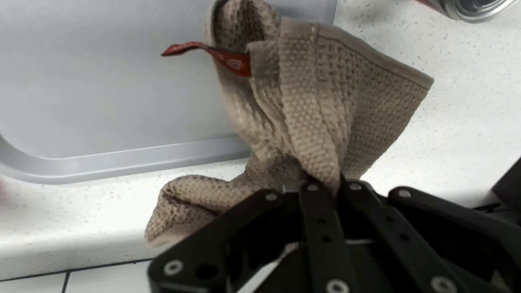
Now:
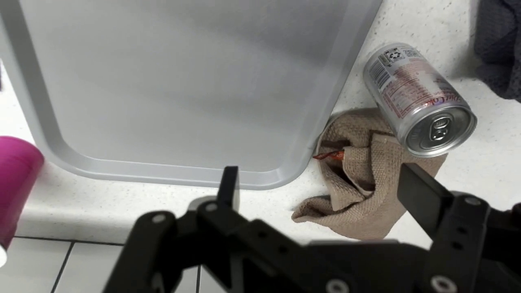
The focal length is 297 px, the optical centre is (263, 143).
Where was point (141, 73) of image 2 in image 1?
[73, 22]
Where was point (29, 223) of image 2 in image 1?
[8, 261]
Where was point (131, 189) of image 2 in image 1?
[114, 190]
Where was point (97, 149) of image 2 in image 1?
[54, 145]
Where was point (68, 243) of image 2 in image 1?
[63, 274]
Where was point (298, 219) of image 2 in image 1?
hidden
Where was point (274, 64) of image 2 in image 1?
out of view
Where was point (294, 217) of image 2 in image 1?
hidden
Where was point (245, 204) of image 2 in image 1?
hidden
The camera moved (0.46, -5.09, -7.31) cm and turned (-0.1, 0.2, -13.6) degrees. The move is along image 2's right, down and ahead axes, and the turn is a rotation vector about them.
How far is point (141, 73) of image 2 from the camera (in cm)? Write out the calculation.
Same point in image 1: (73, 22)
Lens distortion: small
Without the rotation = (73, 22) rotated by (0.1, -0.2, 13.6) degrees = (105, -20)
Disparity in y = -20 - 73 = -93 px
Pixels from centre = -20 - 143 = -163 px
Depth = (focal length * move down - pixels from centre * move ahead) / disparity = (297 * (-5.09) - (-163) * (-7.31)) / (-93) = (-1511.73 - 1191.53) / (-93) = -2703.26 / (-93) = 29.1 cm
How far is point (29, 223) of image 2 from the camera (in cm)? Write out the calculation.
Same point in image 1: (8, 261)
Lens distortion: small
Without the rotation = (8, 261) rotated by (0.1, -0.2, 13.6) degrees = (-14, 197)
Disparity in x = -14 - 29 = -43 px
Pixels from centre = -14 - 263 = -277 px
Depth = (focal length * move right - pixels from centre * move ahead) / disparity = (297 * 0.46 - (-277) * (-7.31)) / (-43) = (136.62 - 2024.87) / (-43) = -1888.25 / (-43) = 43.9 cm
